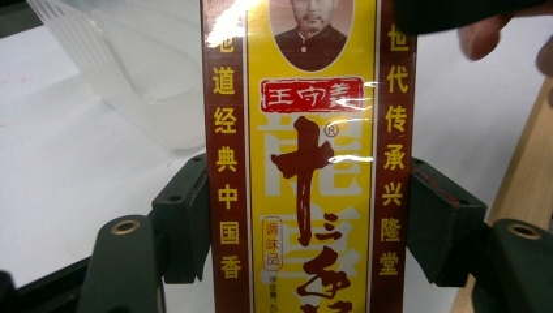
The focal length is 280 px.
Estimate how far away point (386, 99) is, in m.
0.081
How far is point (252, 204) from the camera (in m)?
0.086
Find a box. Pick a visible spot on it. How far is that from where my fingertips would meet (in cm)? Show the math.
Where the fingertips would meet: pixel (300, 175), depth ≈ 11.4 cm
Box: pixel (309, 82), depth ≈ 7.9 cm
Ahead = object depth − fingertip depth = 7.9 − 11.4 = -3.5 cm
Right of the fingertips ≈ 0.0 cm
Down from the fingertips ≈ -2.8 cm
Distance = √(ahead² + right² + down²) = √((-3.5)² + 0.0² + (-2.8)²) = 4.5 cm
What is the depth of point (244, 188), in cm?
8.5
